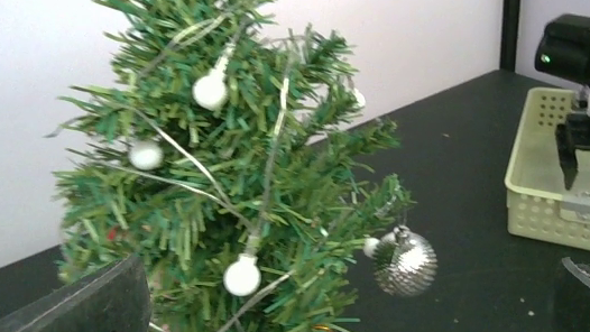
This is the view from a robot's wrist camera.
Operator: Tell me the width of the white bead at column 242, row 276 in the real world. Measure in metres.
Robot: That'd be about 0.015 meters.
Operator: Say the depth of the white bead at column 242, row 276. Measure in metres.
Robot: 0.194 meters.
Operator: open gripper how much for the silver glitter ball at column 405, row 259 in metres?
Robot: That'd be about 0.046 meters.
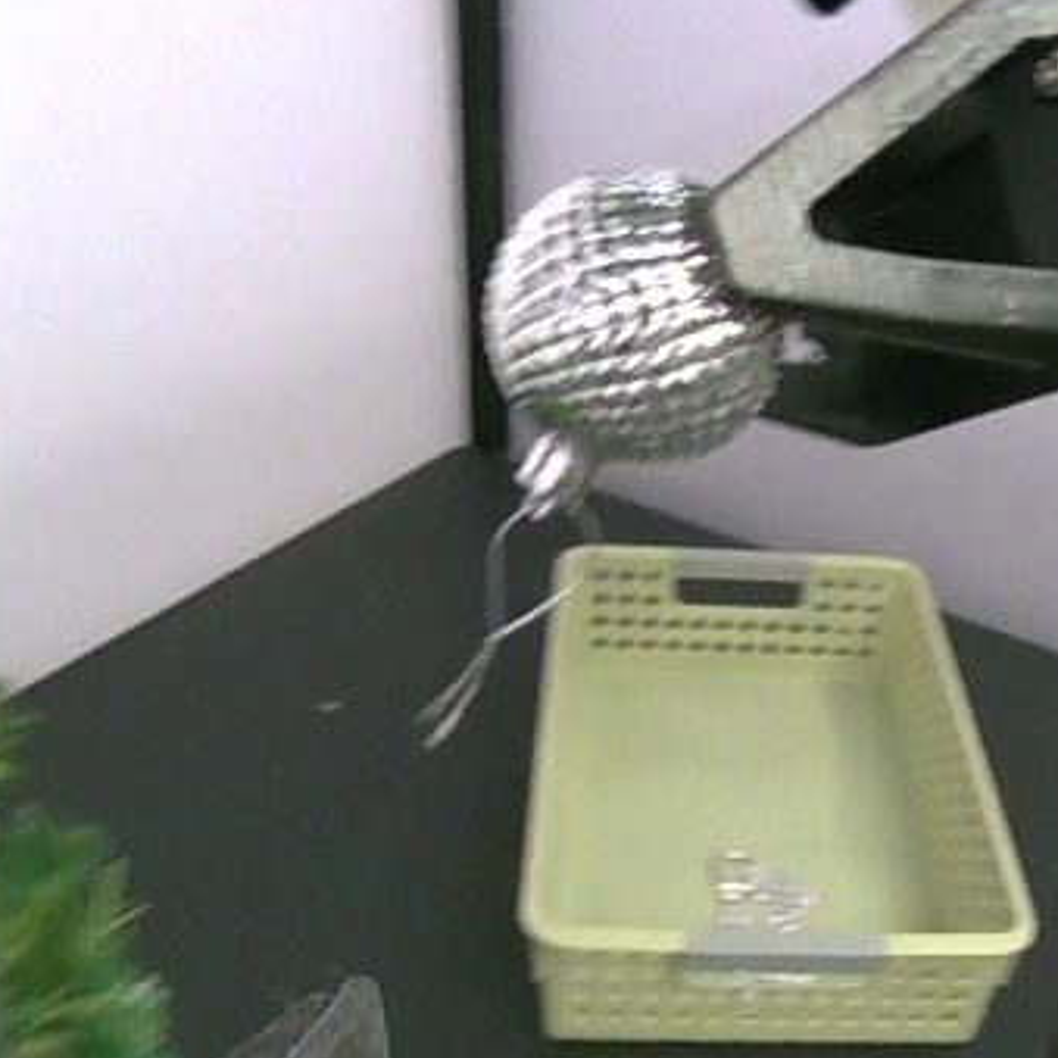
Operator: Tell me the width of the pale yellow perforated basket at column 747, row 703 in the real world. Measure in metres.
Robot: That'd be about 0.212 meters.
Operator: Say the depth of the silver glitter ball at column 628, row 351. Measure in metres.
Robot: 0.176 meters.
